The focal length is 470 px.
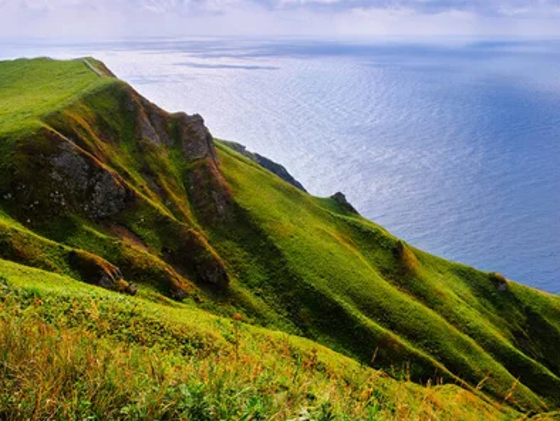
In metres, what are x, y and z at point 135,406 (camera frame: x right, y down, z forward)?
(-2.23, 3.04, 7.38)

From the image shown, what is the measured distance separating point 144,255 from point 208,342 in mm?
40843

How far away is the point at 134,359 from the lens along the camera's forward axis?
990 centimetres

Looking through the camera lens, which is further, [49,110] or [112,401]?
[49,110]

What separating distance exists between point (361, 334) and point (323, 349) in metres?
24.9

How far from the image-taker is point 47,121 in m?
77.1

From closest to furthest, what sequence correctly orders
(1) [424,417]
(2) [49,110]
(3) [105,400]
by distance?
(3) [105,400]
(1) [424,417]
(2) [49,110]

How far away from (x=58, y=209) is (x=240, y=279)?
28365 millimetres

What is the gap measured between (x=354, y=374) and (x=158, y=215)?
5665cm

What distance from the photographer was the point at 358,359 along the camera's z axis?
212ft

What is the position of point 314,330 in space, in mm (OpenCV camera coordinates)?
(5208, 17847, 69772)

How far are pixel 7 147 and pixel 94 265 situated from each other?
26031mm

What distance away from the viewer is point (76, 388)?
300 inches

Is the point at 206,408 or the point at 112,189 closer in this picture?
the point at 206,408

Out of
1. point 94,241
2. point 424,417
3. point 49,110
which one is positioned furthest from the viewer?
point 49,110

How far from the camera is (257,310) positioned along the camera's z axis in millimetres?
69792

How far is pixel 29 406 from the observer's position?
691cm

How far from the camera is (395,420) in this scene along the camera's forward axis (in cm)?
860

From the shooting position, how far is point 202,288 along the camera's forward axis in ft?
228

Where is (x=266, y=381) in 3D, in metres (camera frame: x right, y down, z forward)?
(-0.27, 3.48, 9.58)

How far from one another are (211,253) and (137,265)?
12.8 m

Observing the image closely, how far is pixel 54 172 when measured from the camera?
6929cm
